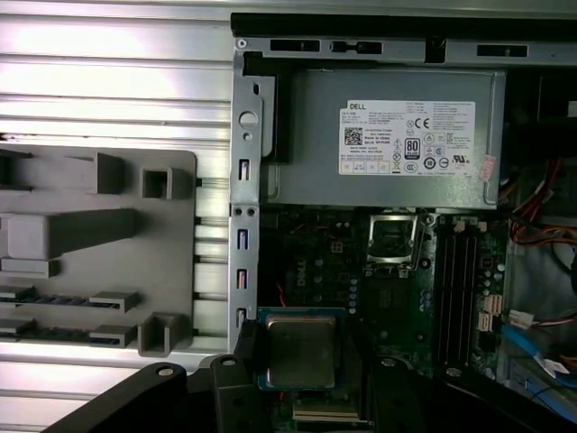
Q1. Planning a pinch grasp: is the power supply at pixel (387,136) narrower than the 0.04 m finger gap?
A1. no

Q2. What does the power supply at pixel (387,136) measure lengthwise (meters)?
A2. about 0.121 m

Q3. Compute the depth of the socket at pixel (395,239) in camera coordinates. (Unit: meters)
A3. about 0.350 m

